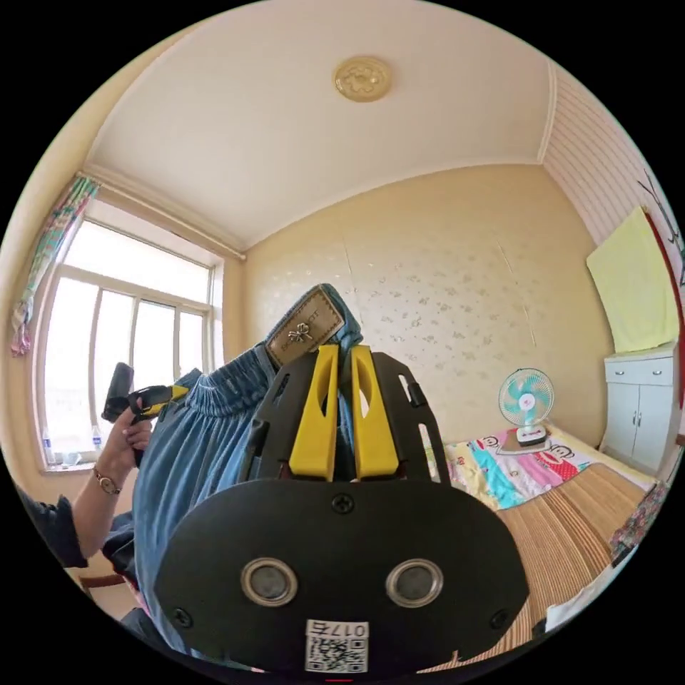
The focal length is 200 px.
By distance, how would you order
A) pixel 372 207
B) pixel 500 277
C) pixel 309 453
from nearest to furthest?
1. pixel 309 453
2. pixel 500 277
3. pixel 372 207

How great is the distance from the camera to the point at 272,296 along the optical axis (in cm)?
215.6

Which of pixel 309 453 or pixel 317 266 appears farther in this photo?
pixel 317 266

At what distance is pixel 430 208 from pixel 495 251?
717 millimetres

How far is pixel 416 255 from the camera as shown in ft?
5.037

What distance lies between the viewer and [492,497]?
617mm

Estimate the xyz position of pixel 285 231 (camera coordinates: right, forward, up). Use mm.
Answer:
(-721, 2206, 1491)

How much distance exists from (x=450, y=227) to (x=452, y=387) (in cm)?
136.4

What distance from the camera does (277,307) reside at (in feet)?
6.899

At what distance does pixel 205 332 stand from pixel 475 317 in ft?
8.800

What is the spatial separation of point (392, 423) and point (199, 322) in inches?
100.11

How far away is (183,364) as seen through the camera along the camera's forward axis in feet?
5.365

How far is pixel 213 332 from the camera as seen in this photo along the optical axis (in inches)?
80.85

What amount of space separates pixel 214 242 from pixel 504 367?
3334 millimetres

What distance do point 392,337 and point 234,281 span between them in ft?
6.949

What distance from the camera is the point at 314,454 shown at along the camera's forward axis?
6.2 centimetres

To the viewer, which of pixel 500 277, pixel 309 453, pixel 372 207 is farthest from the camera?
pixel 372 207

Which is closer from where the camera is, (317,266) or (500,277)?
(500,277)

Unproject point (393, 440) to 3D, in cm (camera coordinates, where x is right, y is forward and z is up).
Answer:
(1.8, 6.7, -3.3)

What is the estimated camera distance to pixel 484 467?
34.53 inches

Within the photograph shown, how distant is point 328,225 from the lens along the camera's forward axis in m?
1.949

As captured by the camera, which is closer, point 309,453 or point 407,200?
point 309,453

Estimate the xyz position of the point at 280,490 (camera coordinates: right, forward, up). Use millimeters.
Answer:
(-18, 46, -39)
